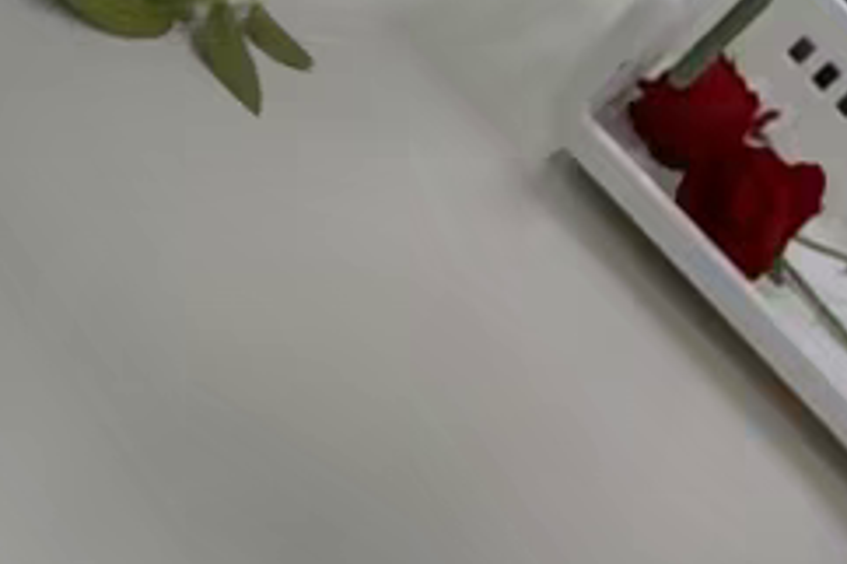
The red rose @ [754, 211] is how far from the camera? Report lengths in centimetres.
Approximately 79.0 cm.
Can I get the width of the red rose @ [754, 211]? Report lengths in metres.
About 0.062 m, judging by the image.
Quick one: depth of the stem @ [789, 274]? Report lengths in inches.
Approximately 34.9 in.
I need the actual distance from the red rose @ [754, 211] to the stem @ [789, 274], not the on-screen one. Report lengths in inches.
It's about 4.5 in.
